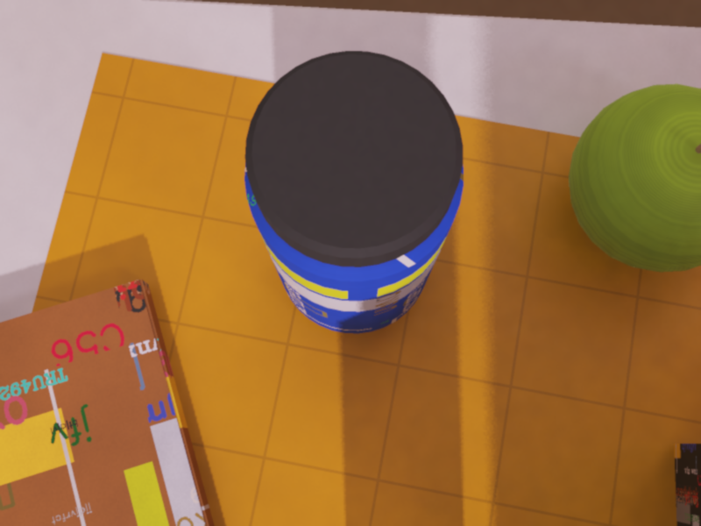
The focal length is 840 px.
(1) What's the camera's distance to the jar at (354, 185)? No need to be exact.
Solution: The camera is 210 millimeters from the jar at (354, 185).
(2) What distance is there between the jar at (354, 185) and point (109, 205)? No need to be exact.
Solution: Straight line: 172 millimeters.
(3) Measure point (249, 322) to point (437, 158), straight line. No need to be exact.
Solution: My estimate is 151 millimeters.
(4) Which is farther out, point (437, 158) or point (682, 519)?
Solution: The more distant is point (682, 519).
